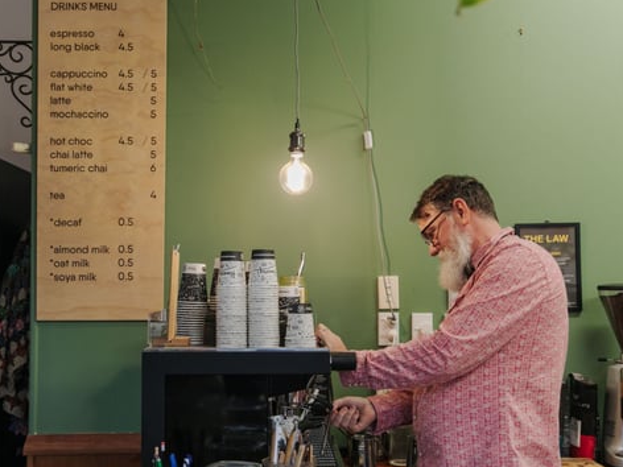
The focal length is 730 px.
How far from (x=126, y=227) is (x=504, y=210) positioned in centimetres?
149

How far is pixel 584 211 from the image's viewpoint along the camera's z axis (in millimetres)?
2915

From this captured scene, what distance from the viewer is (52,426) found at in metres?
2.76

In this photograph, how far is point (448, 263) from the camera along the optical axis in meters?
2.39

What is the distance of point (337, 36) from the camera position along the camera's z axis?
9.57 ft

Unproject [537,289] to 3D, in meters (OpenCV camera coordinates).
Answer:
(0.66, 0.16, 2.11)

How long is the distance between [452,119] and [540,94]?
0.37 metres

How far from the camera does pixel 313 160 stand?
9.48 ft

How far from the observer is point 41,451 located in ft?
8.82

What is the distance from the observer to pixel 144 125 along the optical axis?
2.83m

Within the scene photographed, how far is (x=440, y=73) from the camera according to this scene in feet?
9.61

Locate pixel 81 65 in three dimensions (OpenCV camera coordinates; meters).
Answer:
(-0.89, -0.65, 2.84)

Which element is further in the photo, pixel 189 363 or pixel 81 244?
pixel 81 244

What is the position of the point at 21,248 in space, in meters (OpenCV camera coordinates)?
(-1.21, 0.06, 3.05)

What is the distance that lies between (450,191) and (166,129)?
117cm

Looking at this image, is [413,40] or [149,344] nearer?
[149,344]

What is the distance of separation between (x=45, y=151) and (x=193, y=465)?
1.46 metres

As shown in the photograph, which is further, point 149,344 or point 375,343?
point 375,343

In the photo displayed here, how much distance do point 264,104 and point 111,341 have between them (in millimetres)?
1096

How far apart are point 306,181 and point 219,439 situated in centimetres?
102

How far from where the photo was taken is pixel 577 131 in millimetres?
2929
